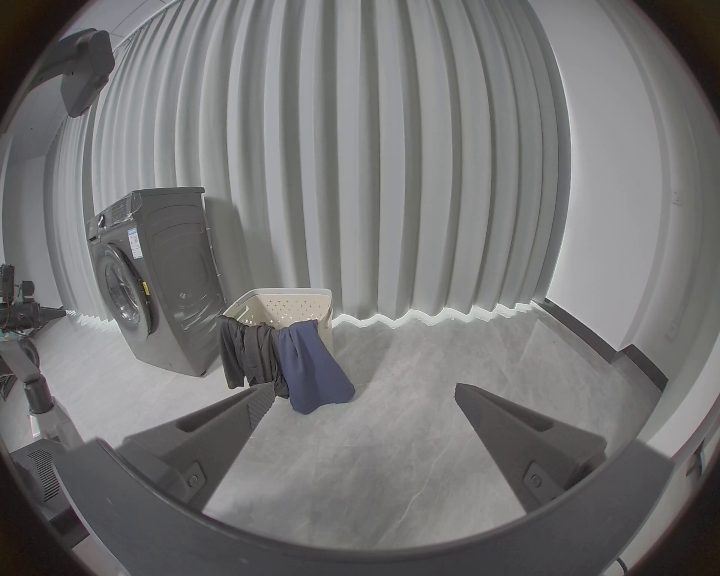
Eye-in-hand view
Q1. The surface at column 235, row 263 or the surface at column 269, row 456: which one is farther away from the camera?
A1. The surface at column 235, row 263.

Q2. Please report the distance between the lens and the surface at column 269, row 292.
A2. ~79.1 cm.

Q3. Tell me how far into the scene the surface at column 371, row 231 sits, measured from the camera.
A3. ~98.5 cm.

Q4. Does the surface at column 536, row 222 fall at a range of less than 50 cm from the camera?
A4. No.

